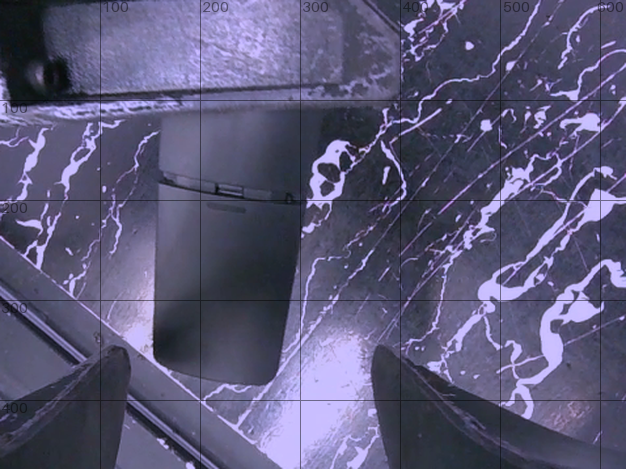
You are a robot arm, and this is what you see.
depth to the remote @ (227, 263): 131 mm
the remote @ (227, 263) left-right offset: left by 6 mm
